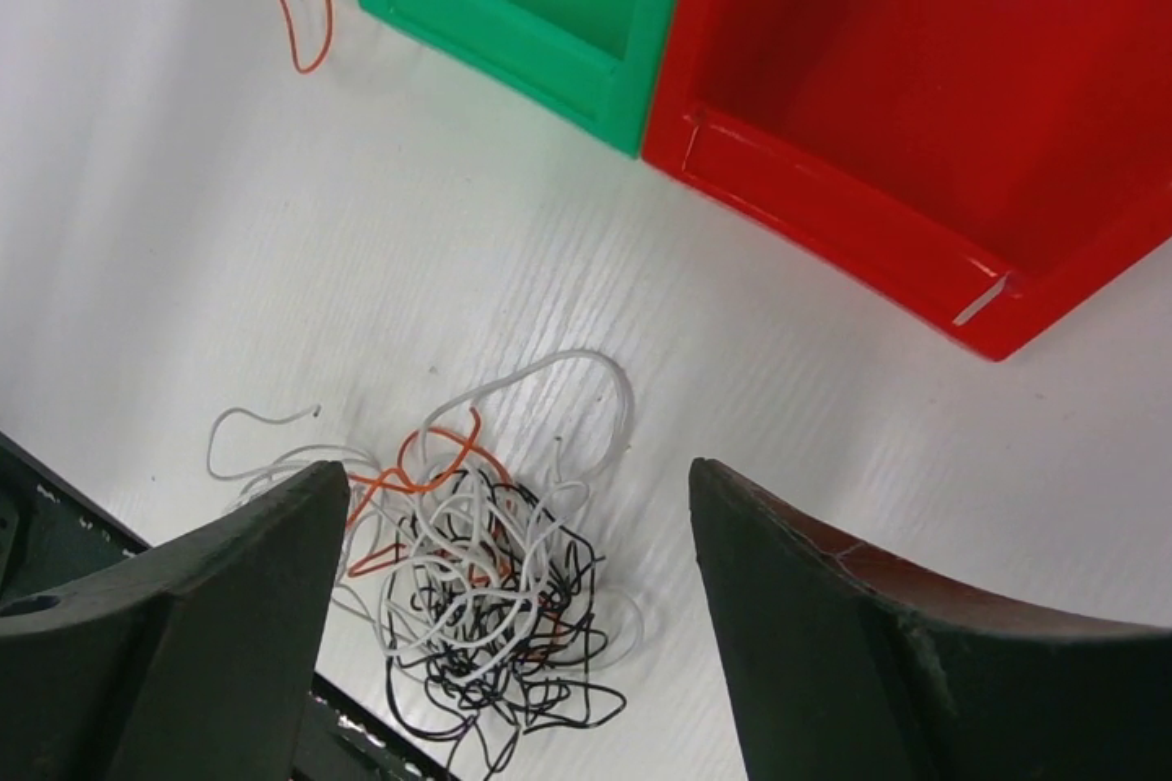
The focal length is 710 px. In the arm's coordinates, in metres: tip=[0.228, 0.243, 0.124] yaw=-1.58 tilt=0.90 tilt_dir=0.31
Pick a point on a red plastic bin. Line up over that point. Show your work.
Red plastic bin: at (962, 139)
Where the gripper would land: (634, 425)
Error right in the picture ≈ 0.102 m
Error up in the picture ≈ 0.092 m
Picture right, in the arm's axes = (cos(yaw), sin(yaw)) = (cos(-1.58), sin(-1.58)) = (-0.009, -1.000)
Picture up, in the arm's axes = (-sin(yaw), cos(yaw)) = (1.000, -0.009)
Move = error right × picture right + error up × picture up = 0.102 × (-0.009, -1.000) + 0.092 × (1.000, -0.009) = (0.091, -0.103) m
New position = tip + move = (0.228, 0.243) + (0.091, -0.103) = (0.319, 0.140) m
Length of the move = √(0.091² + (-0.103)²) = 0.137 m
Lined up already (within 0.02 m)? 0.137 ≥ 0.02, so no
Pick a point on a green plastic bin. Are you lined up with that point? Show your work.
Green plastic bin: at (573, 49)
Where the gripper would land: (634, 425)
Error right in the picture ≈ -0.009 m
Error up in the picture ≈ 0.118 m
Picture right, in the arm's axes = (cos(yaw), sin(yaw)) = (cos(-1.58), sin(-1.58)) = (-0.009, -1.000)
Picture up, in the arm's axes = (-sin(yaw), cos(yaw)) = (1.000, -0.009)
Move = error right × picture right + error up × picture up = -0.009 × (-0.009, -1.000) + 0.118 × (1.000, -0.009) = (0.118, 0.008) m
New position = tip + move = (0.228, 0.243) + (0.118, 0.008) = (0.346, 0.251) m
Length of the move = √(0.118² + 0.008²) = 0.118 m
Lined up (within 0.02 m)? 0.118 ≥ 0.02, so no
